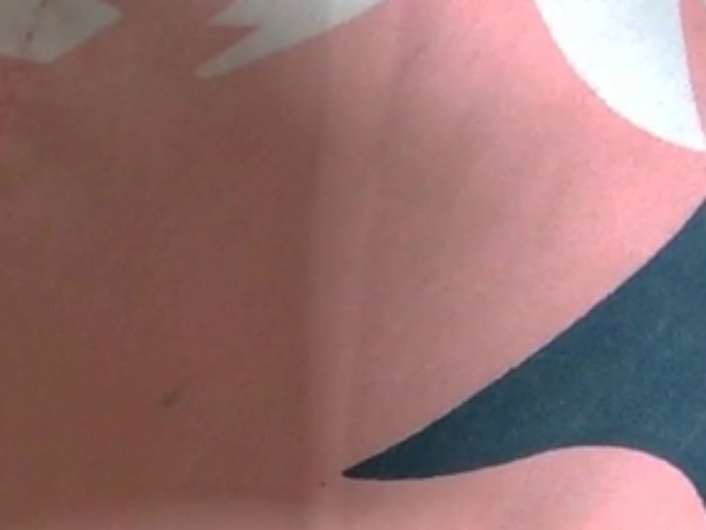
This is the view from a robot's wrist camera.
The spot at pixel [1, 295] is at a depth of 3.7 in.
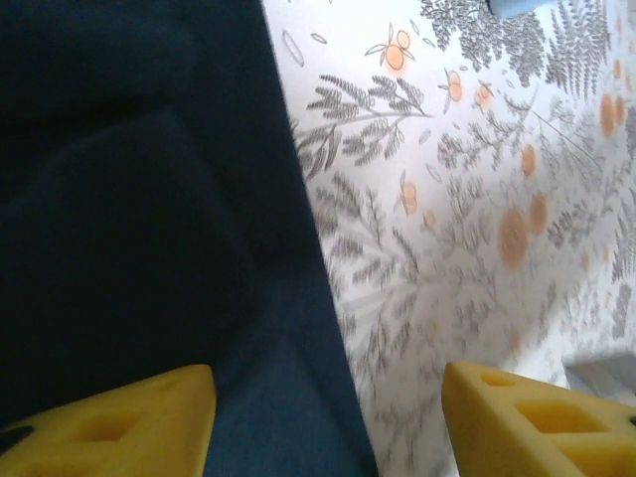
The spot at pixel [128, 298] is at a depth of 3.8 in.
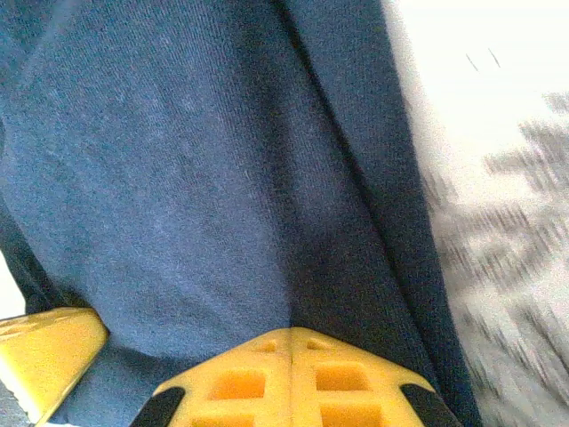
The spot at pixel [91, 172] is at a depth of 4.8 in.
